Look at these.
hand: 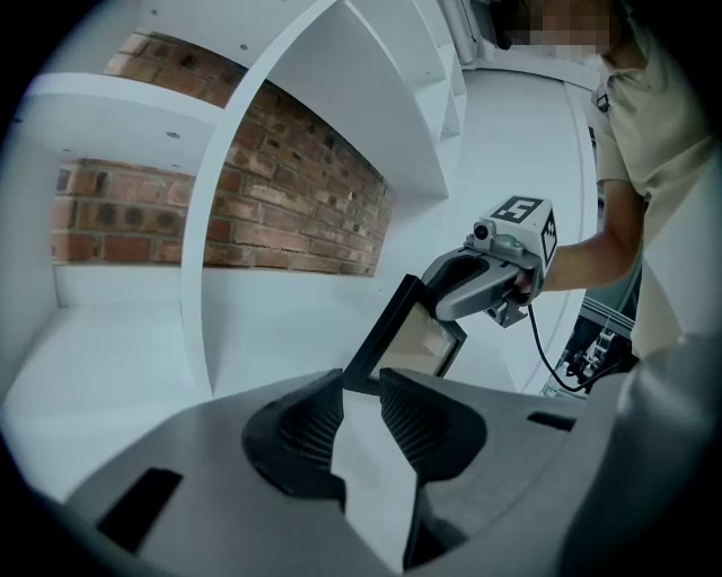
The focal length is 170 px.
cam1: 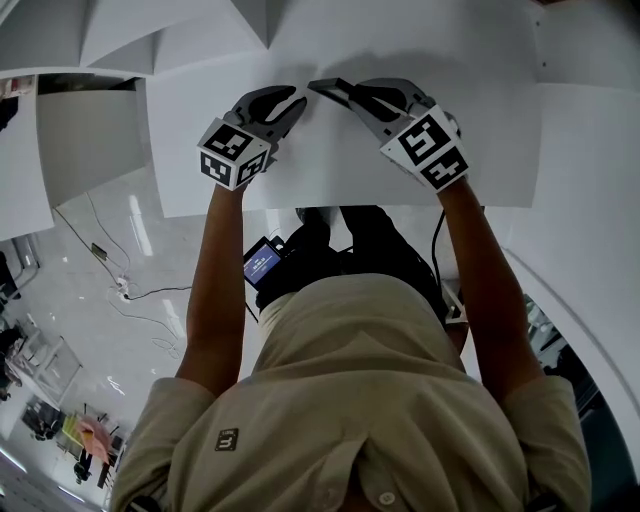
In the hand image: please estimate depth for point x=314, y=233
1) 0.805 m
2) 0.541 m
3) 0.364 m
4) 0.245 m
2

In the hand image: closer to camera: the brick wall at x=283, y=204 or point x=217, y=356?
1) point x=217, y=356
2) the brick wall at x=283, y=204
1

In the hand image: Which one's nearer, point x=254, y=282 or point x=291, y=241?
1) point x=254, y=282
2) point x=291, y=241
1

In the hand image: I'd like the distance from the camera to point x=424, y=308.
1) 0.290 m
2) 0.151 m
2

